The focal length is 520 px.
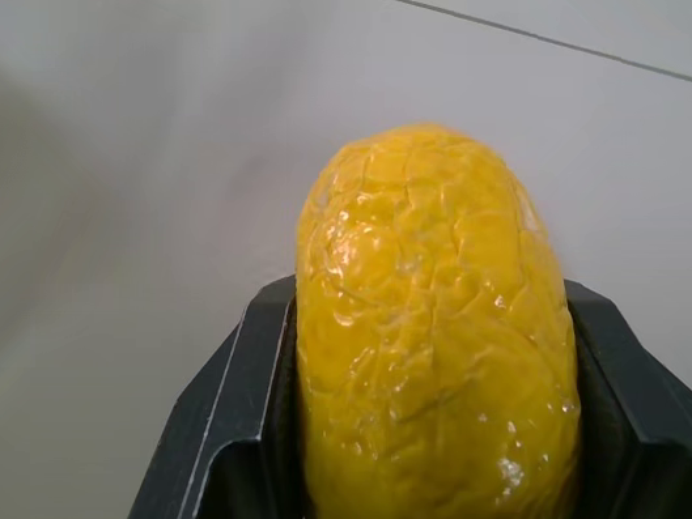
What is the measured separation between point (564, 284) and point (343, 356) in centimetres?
3.4

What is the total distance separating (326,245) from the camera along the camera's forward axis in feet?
0.23

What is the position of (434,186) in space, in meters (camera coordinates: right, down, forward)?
(0.012, -0.010, 0.069)

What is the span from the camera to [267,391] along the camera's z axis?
6.3cm

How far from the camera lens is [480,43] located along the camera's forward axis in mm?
162

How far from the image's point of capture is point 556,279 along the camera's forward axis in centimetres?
7.0

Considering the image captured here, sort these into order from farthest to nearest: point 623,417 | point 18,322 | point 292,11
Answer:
point 292,11, point 18,322, point 623,417

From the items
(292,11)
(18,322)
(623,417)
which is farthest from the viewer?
(292,11)

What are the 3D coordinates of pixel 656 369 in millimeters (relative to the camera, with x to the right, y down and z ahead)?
(39, 14, 63)

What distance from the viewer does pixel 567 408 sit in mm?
62

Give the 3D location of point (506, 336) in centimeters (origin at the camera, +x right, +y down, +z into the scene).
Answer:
(1.9, 0.9, 6.0)

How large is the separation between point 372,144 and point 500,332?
0.111 feet

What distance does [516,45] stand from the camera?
163 mm

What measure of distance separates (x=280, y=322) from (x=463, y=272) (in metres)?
0.03

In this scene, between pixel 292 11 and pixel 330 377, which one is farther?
pixel 292 11

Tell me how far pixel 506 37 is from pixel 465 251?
12.9 cm

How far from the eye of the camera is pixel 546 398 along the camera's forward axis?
6.0 cm

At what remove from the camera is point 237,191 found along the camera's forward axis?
12.7 cm

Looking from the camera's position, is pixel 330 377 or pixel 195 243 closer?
pixel 330 377

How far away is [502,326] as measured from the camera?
2.38 inches

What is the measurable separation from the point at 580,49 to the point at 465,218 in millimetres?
131

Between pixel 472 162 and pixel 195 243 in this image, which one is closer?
pixel 472 162
